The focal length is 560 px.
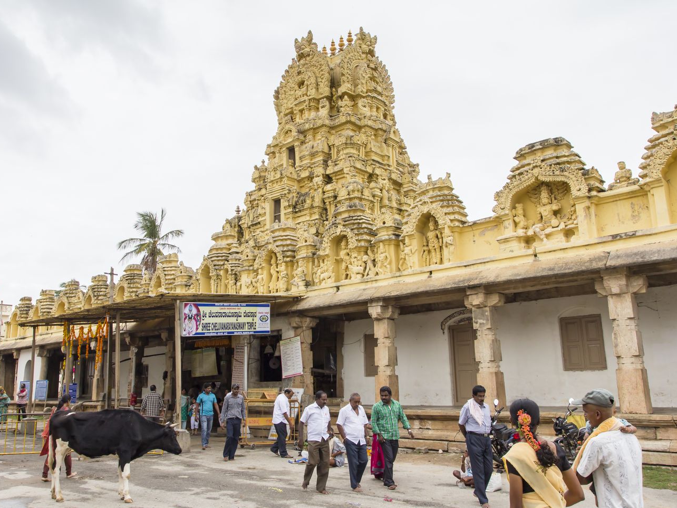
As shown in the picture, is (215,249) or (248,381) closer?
(248,381)

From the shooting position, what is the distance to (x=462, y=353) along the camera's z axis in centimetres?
1409

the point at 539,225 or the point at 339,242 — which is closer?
the point at 539,225

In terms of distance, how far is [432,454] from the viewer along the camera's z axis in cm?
1117

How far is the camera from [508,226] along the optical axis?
11863mm

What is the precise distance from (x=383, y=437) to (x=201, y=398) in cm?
598

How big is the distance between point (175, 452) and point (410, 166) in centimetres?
1931

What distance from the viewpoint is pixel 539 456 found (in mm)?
3519

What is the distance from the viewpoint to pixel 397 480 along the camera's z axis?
859 centimetres

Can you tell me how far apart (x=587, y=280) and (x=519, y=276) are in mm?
1274

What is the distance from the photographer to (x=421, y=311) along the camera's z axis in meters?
14.9

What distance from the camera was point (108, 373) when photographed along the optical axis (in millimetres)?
15564

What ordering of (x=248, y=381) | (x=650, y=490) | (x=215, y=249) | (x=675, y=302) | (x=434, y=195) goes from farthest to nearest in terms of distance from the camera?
(x=215, y=249)
(x=248, y=381)
(x=434, y=195)
(x=675, y=302)
(x=650, y=490)

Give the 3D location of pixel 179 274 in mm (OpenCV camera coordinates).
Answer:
(-5911, 762, 20901)

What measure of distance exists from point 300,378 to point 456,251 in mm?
5101

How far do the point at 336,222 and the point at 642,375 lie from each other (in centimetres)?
827

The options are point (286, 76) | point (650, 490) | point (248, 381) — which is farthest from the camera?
point (286, 76)

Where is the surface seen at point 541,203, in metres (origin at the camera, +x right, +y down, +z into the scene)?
(4.18, -1.03, 11.61)

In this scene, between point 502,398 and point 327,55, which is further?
point 327,55

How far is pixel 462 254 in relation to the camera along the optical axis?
12.7 meters

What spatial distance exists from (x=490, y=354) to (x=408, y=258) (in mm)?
3198

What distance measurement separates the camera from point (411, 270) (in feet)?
42.8

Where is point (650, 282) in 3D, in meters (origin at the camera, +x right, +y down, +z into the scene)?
(6.19, 0.56, 11.19)
